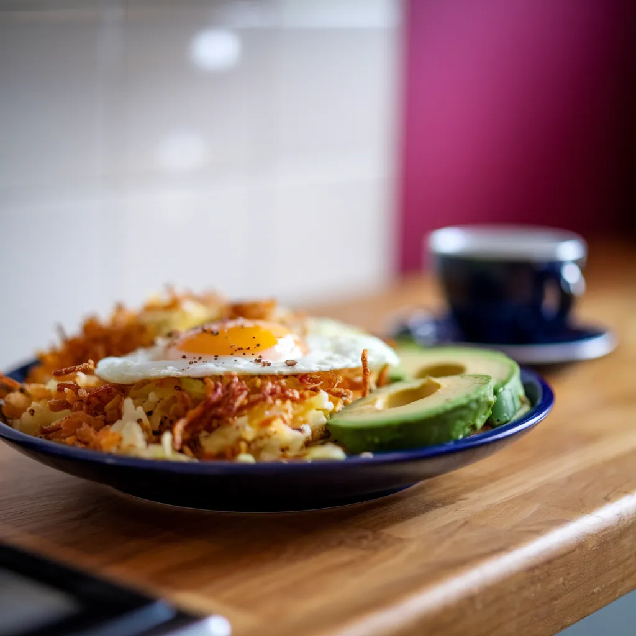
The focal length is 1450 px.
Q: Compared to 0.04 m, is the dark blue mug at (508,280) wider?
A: Yes
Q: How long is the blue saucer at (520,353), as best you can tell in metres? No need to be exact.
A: 0.14
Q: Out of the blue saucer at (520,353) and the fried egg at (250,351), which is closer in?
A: fried egg
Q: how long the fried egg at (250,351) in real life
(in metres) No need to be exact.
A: 0.13
